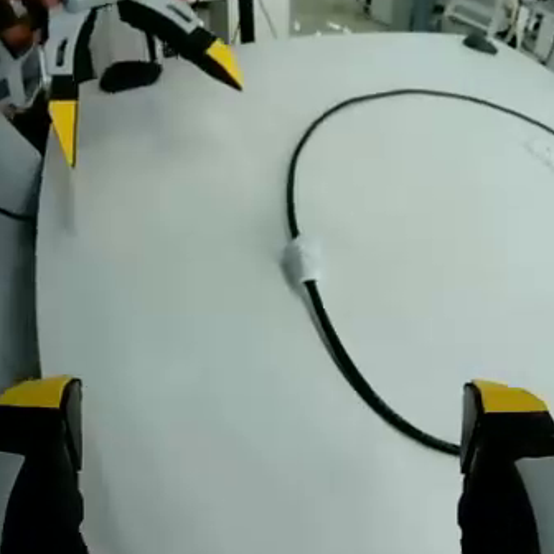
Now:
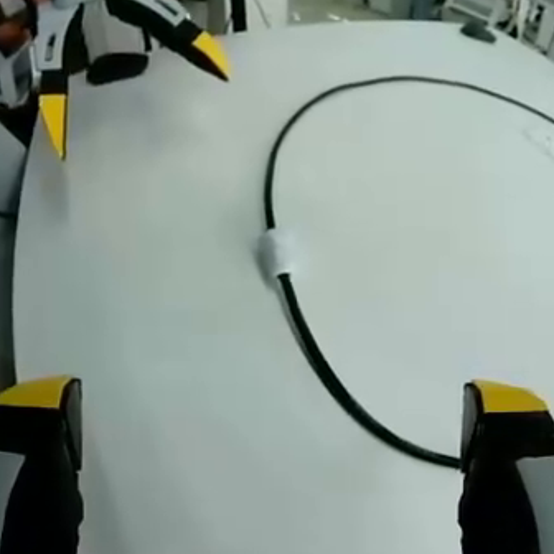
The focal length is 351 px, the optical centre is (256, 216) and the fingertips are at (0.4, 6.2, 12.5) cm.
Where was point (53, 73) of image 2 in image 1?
[64, 78]
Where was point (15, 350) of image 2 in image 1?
[39, 353]
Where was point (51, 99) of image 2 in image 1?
[62, 105]
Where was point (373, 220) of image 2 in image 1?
[391, 229]
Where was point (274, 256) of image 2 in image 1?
[300, 264]
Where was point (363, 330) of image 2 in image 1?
[386, 335]
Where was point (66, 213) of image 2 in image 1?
[72, 221]
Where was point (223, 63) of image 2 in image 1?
[236, 72]
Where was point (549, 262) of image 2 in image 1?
[552, 270]
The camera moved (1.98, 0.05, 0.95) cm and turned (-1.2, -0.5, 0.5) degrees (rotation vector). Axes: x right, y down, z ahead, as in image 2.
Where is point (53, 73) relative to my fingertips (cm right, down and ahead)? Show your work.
Same point in image 1: (64, 78)
Lens distortion: too large to triangulate
Depth ≈ 21.0 cm
Right of the camera ≈ -14.9 cm
Down from the camera ≈ -10.5 cm
From the fingertips = (right, down, depth) − fingertips = (-14.9, -10.5, 21.0) − (0.4, 6.2, 12.5) = (-15.3, -16.7, 8.5) cm
Between the fingers? no
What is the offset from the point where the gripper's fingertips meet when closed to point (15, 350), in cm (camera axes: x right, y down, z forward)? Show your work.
Same point in image 1: (39, 353)
Lens distortion: too large to triangulate
Depth ≈ 18.6 cm
Right of the camera ≈ -16.5 cm
Down from the camera ≈ 9.2 cm
From the fingertips = (right, down, depth) − fingertips = (-16.5, 9.2, 18.6) − (0.4, 6.2, 12.5) = (-16.9, 3.0, 6.1) cm
Between the fingers? no
